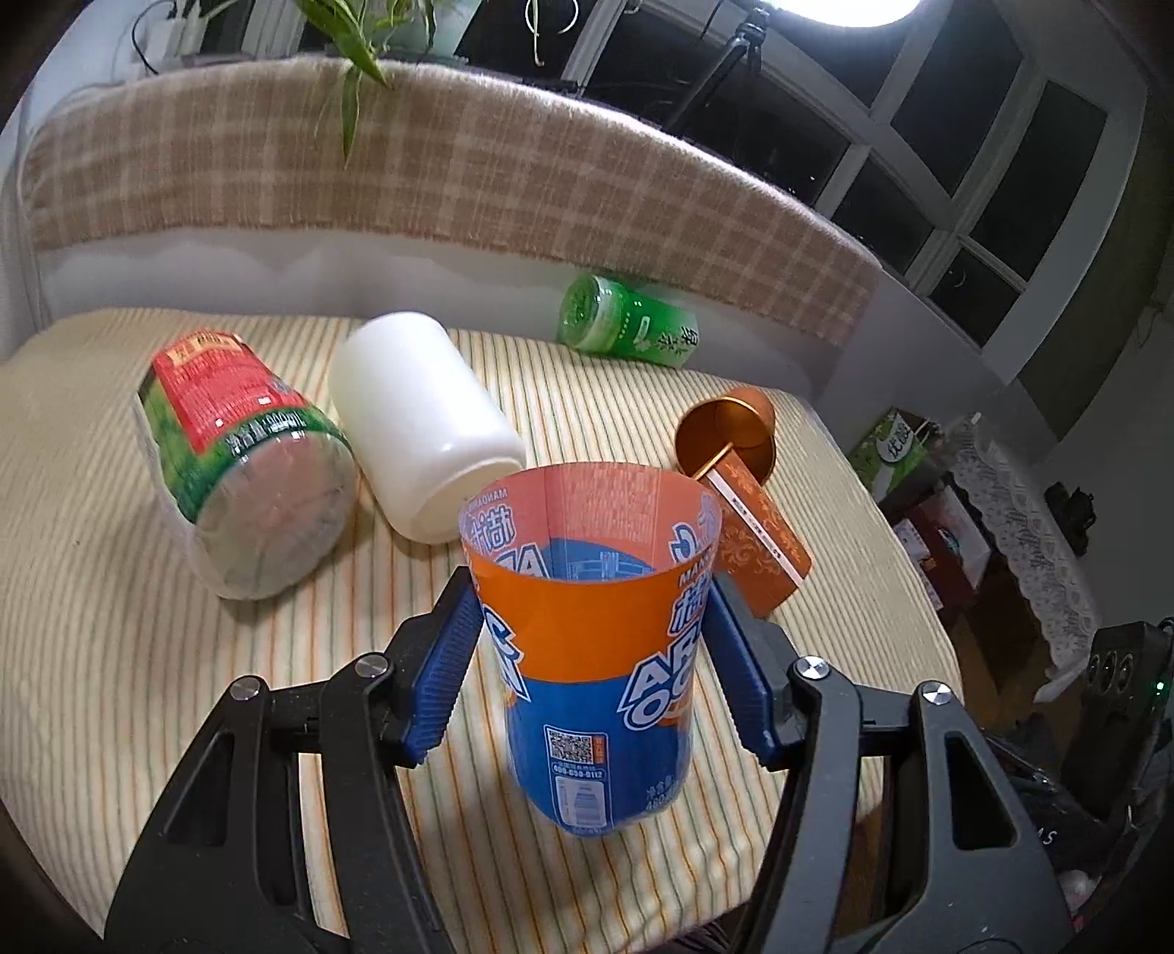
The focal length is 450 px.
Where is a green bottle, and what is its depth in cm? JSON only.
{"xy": [624, 320], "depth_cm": 35.0}
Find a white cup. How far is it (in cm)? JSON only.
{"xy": [421, 419], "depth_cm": 17.0}
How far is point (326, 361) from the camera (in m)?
0.258
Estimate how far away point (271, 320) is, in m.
0.263
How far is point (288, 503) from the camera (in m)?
0.134
